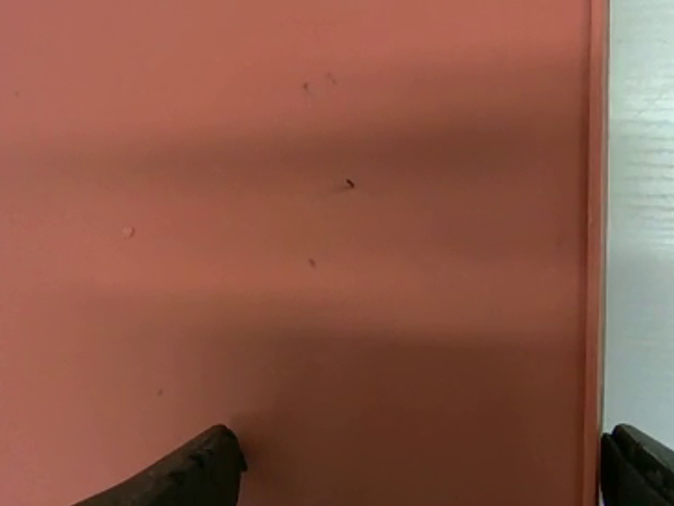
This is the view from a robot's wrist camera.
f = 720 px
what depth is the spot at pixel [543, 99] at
Approximately 0.127 m.
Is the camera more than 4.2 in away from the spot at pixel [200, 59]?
Yes.
